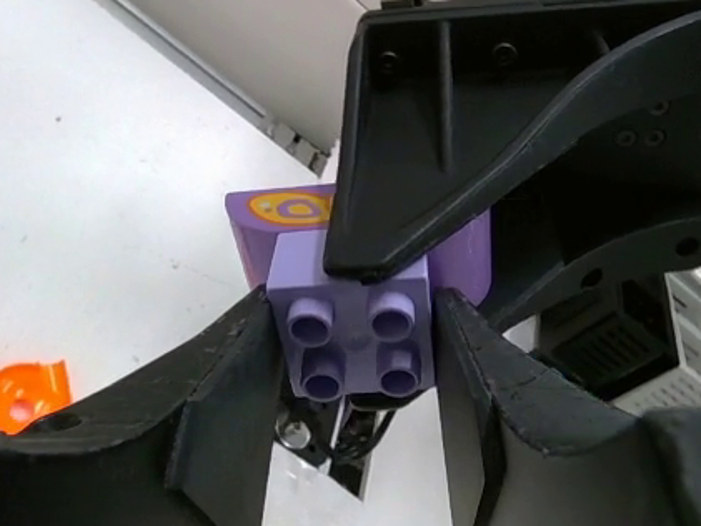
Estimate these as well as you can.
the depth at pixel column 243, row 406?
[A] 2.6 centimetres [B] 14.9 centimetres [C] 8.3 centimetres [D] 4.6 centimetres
[C] 8.3 centimetres
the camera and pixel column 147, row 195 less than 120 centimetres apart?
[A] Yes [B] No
[A] Yes
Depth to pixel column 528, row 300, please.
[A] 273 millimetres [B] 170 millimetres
[B] 170 millimetres
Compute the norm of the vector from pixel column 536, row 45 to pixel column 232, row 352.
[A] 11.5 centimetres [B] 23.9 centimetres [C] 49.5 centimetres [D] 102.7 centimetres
[A] 11.5 centimetres
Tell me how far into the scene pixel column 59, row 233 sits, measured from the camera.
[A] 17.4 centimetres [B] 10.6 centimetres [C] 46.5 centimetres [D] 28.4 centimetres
[C] 46.5 centimetres
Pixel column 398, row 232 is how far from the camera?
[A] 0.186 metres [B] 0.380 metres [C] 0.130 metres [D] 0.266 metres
[C] 0.130 metres
